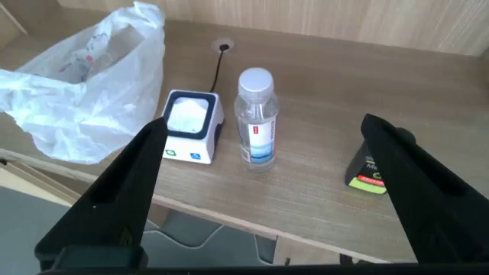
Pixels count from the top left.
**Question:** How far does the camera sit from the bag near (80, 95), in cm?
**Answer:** 36.1 cm

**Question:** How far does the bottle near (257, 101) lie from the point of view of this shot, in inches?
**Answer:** 11.3 in

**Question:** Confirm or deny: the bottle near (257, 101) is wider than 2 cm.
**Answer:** yes

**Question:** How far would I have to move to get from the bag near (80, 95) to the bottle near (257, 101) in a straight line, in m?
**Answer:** 0.265 m

